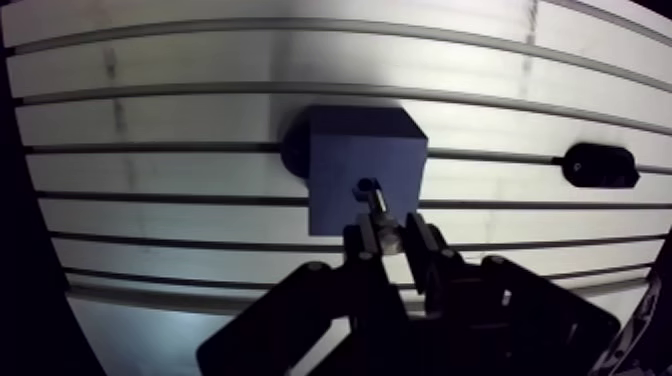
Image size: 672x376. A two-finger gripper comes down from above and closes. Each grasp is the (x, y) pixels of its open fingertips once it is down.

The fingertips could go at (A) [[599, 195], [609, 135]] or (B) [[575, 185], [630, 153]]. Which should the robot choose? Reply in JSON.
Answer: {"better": "A", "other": "slips"}

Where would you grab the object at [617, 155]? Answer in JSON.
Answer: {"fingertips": [[593, 193], [608, 142]]}

